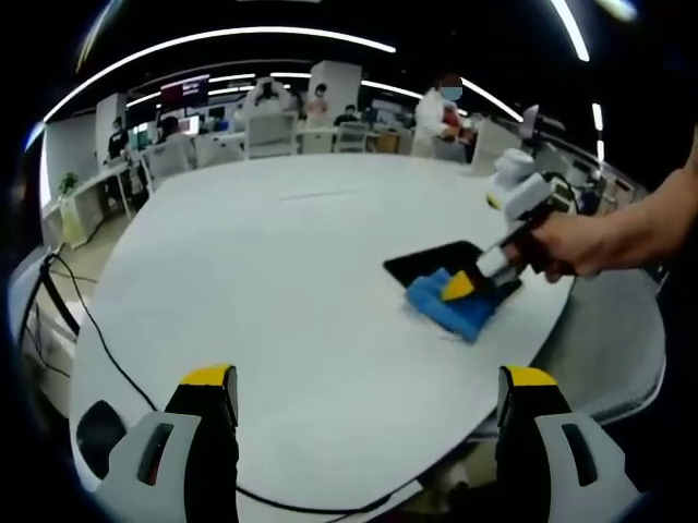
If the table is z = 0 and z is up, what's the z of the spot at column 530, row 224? Approx. 149 mm
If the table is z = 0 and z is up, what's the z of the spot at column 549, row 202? Approx. 177 mm
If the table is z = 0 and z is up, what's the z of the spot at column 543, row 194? Approx. 184 mm
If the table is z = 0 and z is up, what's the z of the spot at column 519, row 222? Approx. 146 mm
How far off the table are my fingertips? Approx. 97 mm
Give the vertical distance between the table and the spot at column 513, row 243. Approx. 125 mm
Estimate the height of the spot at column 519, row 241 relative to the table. Approx. 130 mm
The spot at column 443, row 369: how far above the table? Approx. 0 mm
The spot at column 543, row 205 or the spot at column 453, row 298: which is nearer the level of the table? The spot at column 453, row 298
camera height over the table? Approx. 211 mm
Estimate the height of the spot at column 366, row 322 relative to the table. Approx. 0 mm
